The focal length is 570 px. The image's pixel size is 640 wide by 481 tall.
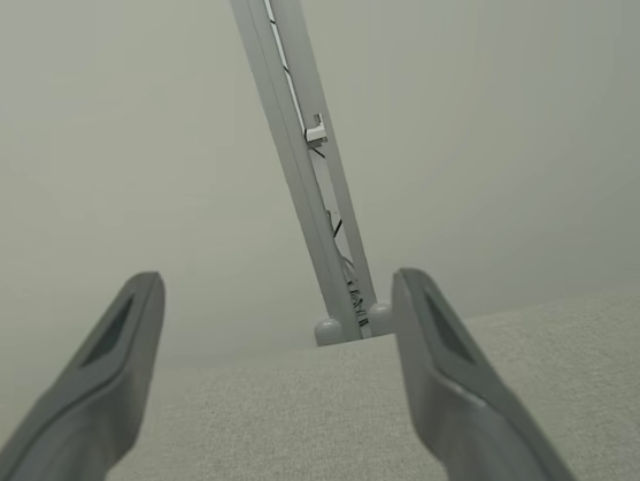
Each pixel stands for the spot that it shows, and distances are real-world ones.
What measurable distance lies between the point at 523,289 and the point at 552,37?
0.300 metres

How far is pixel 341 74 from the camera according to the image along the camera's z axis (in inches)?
24.82

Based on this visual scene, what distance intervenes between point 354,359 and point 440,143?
31.4cm

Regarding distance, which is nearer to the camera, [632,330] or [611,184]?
[632,330]

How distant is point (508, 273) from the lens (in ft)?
2.355

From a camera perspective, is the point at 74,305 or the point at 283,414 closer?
the point at 283,414

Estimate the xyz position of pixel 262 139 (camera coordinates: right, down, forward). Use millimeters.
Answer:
(-67, -119, 654)

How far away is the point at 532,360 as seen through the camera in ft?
1.250

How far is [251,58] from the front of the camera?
61.8 centimetres

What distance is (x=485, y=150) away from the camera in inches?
25.81

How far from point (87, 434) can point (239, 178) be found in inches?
24.04

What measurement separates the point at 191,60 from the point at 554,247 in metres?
0.480

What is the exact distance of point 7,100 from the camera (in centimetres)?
64.1

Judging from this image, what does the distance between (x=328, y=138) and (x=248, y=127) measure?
0.094m

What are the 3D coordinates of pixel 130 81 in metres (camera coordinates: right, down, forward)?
(-0.220, -0.186, 0.630)

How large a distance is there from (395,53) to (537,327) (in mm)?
340

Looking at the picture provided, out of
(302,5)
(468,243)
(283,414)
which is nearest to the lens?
(283,414)

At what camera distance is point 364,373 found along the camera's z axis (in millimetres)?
417

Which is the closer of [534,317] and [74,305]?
[534,317]

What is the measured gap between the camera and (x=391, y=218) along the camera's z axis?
0.699m

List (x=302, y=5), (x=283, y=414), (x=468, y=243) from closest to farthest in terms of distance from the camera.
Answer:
(x=283, y=414) → (x=302, y=5) → (x=468, y=243)

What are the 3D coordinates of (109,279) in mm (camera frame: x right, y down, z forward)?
(-275, 51, 729)

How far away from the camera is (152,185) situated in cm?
68.0
